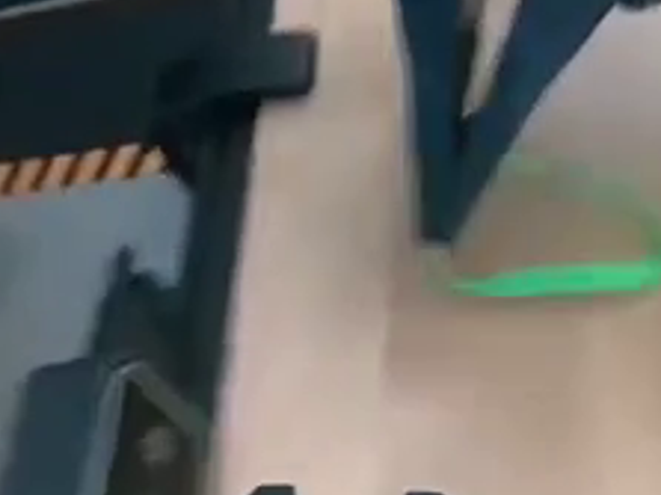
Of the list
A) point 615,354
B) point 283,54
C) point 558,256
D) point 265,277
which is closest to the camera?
point 615,354

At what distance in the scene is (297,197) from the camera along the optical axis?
0.294 metres

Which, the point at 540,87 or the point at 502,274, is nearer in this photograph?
the point at 540,87

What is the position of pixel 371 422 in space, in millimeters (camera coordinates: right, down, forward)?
(10, 44, 239)

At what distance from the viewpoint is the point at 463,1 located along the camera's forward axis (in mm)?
229

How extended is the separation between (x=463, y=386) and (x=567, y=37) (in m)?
0.084

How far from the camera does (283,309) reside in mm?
270

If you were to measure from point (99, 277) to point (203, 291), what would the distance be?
123.6 cm

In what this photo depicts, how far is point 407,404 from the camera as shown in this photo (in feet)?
0.785

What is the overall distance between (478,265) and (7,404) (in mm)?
1257

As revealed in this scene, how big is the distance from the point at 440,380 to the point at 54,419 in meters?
0.095

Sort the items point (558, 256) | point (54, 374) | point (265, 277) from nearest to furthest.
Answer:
point (54, 374), point (558, 256), point (265, 277)

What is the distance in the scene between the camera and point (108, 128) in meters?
1.689

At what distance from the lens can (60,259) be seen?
5.014ft

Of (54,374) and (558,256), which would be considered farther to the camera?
(558,256)

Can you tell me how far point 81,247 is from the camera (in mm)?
1532

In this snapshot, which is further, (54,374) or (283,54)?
(283,54)

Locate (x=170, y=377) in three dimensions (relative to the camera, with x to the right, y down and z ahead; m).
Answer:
(-0.043, 0.035, 0.254)

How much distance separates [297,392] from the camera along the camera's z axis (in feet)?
0.824

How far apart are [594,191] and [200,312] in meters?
0.113

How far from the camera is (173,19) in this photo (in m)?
1.827

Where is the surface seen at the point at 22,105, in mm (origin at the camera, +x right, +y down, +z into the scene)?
(-578, -264, 1812)

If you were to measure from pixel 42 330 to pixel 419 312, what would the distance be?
1286 millimetres
